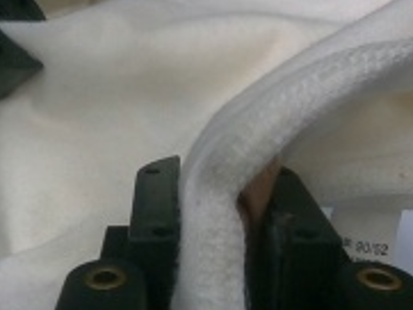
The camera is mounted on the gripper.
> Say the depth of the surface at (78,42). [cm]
That's 11.3 centimetres.
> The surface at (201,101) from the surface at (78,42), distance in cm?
I get 3.2 centimetres.
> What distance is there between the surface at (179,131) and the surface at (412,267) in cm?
About 25.3 centimetres.
